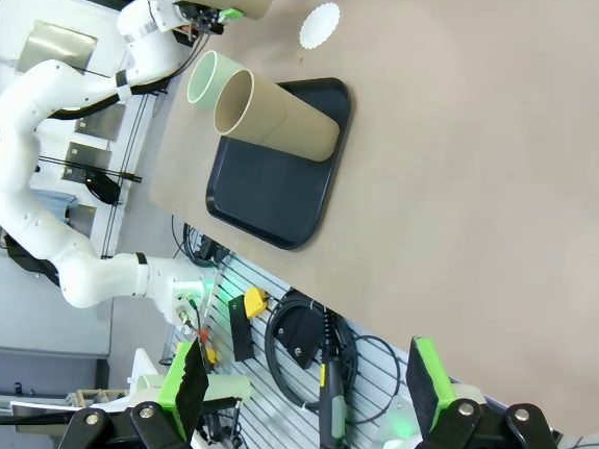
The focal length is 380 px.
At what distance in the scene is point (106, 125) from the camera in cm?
369.5

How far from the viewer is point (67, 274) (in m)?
0.761

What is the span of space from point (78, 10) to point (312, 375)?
4348 mm

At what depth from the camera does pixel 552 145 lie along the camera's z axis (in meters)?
0.300

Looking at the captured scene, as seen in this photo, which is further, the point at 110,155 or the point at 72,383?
the point at 72,383

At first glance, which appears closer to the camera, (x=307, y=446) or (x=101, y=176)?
(x=307, y=446)

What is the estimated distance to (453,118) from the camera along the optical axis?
0.388m

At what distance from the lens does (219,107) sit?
0.459m

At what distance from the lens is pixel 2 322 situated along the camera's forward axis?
336.9 centimetres

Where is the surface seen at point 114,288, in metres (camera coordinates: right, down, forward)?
(-0.463, 0.154, 0.848)

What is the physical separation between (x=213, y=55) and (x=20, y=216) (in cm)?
55.0

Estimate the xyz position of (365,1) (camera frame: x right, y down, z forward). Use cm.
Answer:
(10.5, -35.9, 52.4)

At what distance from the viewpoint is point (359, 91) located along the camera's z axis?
50.2 centimetres

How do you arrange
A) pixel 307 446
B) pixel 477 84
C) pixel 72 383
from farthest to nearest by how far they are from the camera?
pixel 72 383 > pixel 307 446 > pixel 477 84

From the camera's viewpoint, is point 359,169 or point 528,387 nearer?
point 528,387

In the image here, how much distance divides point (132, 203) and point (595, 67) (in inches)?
172.12

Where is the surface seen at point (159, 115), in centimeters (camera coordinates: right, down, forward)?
(-155.4, -123.6, 388.5)

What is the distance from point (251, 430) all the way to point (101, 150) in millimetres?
3858

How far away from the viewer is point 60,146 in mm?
3433

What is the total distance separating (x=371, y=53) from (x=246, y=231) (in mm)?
348

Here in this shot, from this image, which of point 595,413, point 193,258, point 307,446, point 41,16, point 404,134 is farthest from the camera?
point 41,16

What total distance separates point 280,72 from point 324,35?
0.114 m

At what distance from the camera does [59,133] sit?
3.390m
